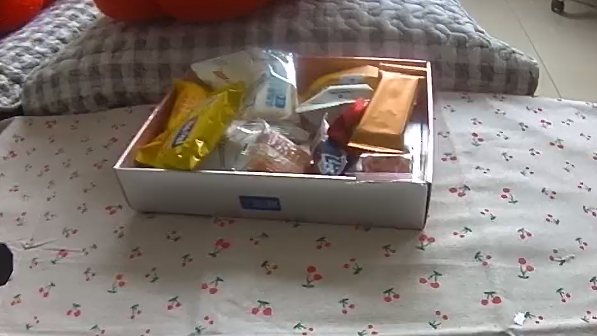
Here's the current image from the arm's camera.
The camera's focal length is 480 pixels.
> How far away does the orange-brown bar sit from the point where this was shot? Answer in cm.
35.8 cm.
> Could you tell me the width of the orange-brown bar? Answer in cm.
3.3 cm.
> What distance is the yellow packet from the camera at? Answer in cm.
35.7 cm.
